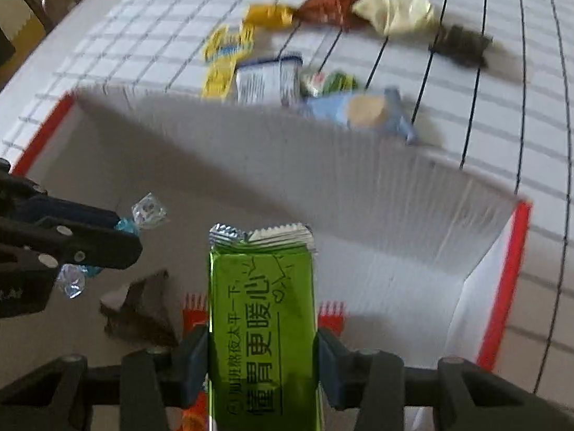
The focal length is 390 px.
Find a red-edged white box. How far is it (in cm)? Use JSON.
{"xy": [421, 248], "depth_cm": 21.5}
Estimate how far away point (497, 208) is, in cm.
14.8
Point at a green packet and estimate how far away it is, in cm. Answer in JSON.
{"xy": [264, 382], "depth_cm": 12.7}
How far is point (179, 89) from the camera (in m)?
0.357
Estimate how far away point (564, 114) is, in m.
0.259
